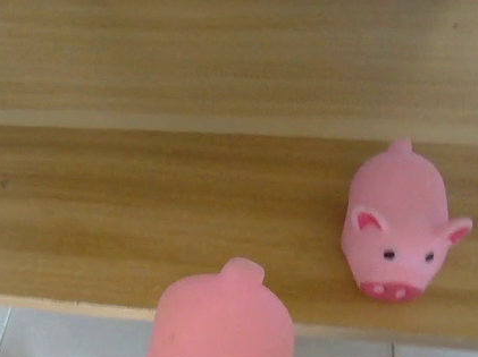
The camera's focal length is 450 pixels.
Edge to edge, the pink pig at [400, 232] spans 1.4 inches.
